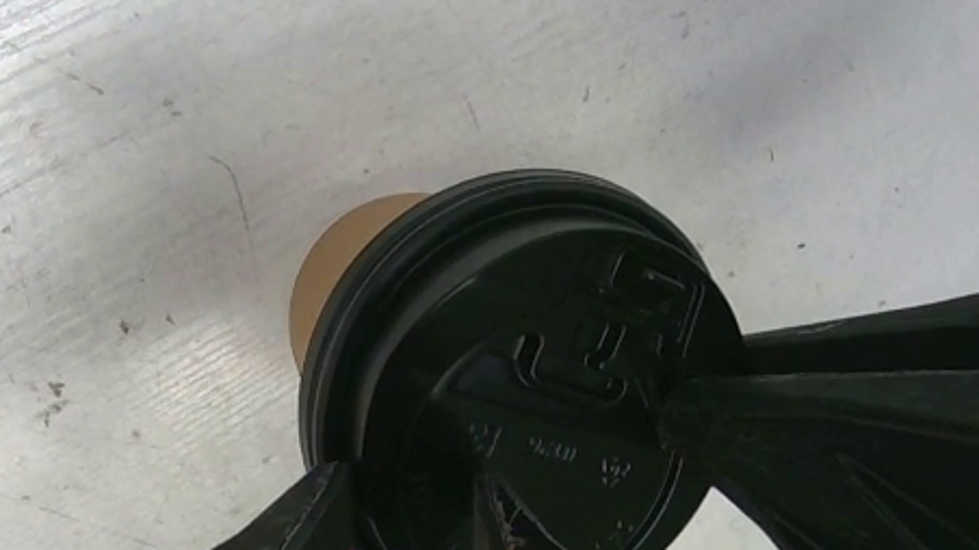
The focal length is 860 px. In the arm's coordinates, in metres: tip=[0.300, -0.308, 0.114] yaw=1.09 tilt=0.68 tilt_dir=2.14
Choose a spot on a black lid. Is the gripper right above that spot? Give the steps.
Black lid: at (512, 330)
Going straight down, the gripper lands at: (405, 483)
Error right in the image: about 0.019 m
Error up in the image: about 0.027 m
Image right, in the arm's axes = (cos(yaw), sin(yaw)) = (cos(1.09), sin(1.09)) = (0.462, 0.887)
Image up, in the arm's axes = (-sin(yaw), cos(yaw)) = (-0.887, 0.462)
Move = error right * image right + error up * image up = 0.019 * (0.462, 0.887) + 0.027 * (-0.887, 0.462) = (-0.015, 0.029) m
Goal = tip + move = (0.300, -0.308) + (-0.015, 0.029) = (0.285, -0.279) m
Length of the move = sqrt((-0.015)^2 + 0.029^2) = 0.033 m
Lined up (within 0.02 m)? 0.033 >= 0.02, so no
